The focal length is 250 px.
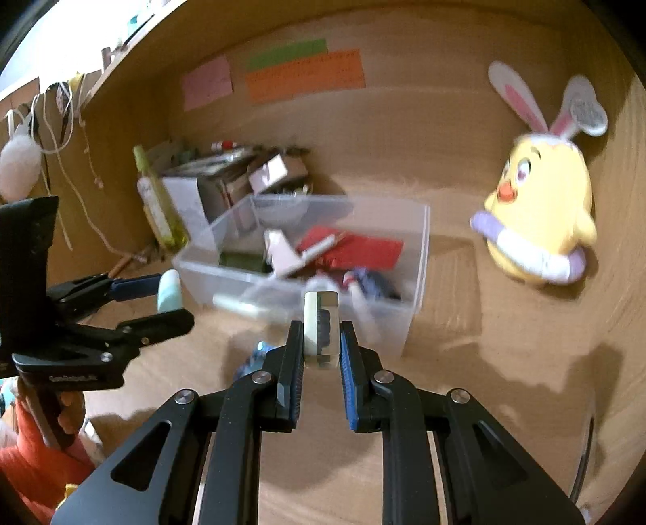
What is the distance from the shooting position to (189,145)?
1.539 ft

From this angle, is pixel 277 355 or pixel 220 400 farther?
pixel 277 355

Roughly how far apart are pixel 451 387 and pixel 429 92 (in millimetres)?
355

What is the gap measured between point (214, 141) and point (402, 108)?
37.4cm

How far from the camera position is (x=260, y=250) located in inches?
14.97

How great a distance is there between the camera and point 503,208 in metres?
0.214

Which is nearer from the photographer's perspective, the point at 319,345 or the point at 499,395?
the point at 319,345

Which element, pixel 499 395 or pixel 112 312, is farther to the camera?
pixel 112 312

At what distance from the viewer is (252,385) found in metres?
0.070

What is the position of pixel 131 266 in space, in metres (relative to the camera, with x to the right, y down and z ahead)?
(-0.397, -0.003, 0.420)

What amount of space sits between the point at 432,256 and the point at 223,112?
450mm

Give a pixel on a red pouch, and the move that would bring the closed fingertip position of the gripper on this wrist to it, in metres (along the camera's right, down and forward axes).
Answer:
[363, 250], offset (0.052, -0.056, 0.158)

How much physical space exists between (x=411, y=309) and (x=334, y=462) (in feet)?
0.420

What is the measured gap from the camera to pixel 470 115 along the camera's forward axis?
0.249 meters

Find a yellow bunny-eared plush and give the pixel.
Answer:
(541, 218)

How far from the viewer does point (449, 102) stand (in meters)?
0.252

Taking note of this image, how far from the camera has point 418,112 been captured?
28.3cm

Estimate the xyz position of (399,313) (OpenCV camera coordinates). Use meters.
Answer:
(0.057, 0.032, 0.166)

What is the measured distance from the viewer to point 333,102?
0.321m
